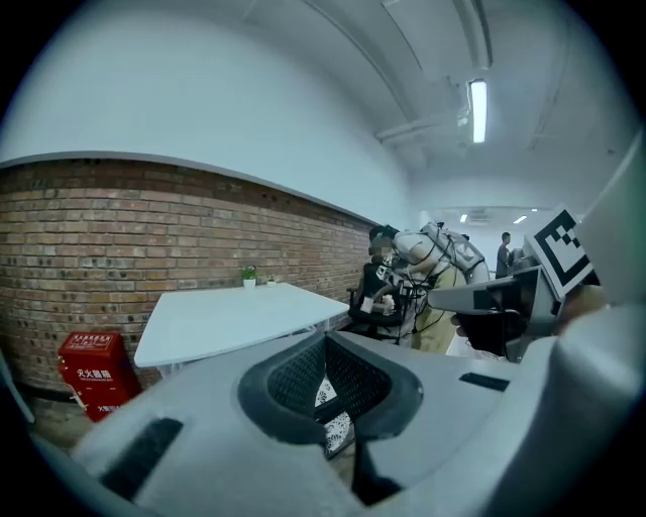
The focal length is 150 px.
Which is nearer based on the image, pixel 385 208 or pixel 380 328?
pixel 380 328

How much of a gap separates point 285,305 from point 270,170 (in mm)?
813

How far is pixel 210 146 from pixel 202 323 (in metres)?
0.853

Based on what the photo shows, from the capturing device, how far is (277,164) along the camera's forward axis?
0.886 metres

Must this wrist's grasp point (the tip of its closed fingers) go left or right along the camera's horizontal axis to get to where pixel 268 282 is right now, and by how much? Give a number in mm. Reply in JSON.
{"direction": "left", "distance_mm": 362}

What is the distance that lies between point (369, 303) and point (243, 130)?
1653 mm

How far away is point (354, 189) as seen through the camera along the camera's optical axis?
1.514 meters

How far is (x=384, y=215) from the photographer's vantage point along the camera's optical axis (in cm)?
205.2

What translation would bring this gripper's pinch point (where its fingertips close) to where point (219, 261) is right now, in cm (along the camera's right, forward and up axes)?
(-62.7, 70.2, 3.0)

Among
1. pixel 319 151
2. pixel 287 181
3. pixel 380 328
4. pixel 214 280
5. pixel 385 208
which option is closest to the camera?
pixel 214 280

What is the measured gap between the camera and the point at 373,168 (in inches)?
71.82

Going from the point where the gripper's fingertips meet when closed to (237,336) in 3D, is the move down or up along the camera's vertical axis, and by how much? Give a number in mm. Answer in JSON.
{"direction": "down", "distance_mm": 186}

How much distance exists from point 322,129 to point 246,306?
150.8 centimetres

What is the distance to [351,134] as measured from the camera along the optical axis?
1451 millimetres

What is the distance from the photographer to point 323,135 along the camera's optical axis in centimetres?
115.4

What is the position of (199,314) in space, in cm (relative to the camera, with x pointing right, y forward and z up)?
(-47.7, 47.3, -22.2)

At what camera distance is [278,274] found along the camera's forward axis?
1.109 meters

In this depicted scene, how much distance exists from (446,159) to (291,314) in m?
4.095

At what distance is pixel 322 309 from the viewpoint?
675mm

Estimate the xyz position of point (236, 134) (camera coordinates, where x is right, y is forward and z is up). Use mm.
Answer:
(-501, 674, 716)

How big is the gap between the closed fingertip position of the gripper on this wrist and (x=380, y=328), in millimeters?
1658

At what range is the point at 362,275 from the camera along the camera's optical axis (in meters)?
1.963

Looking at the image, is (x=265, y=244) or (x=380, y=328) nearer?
(x=265, y=244)

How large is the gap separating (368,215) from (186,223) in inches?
67.85

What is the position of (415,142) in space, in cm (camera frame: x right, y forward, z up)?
(173.7, 219.1, 214.9)

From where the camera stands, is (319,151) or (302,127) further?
(319,151)

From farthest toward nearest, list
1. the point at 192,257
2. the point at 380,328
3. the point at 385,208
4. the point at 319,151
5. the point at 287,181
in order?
the point at 385,208
the point at 380,328
the point at 319,151
the point at 287,181
the point at 192,257
